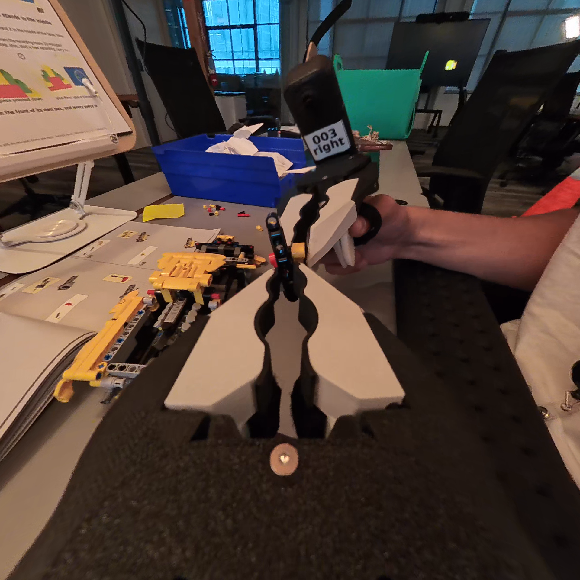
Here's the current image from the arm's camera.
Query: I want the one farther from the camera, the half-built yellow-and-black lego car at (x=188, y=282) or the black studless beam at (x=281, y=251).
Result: Probably the half-built yellow-and-black lego car.
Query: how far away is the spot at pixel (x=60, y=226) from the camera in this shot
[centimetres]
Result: It's roughly 43.2 centimetres from the lens.
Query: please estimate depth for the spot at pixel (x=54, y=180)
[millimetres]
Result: 2642 millimetres.
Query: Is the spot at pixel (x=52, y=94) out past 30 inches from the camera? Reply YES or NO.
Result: NO
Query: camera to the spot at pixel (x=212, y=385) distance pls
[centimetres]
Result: Its depth is about 6.8 centimetres.
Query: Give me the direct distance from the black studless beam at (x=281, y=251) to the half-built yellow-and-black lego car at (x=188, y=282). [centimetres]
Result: They're about 12.5 centimetres apart.
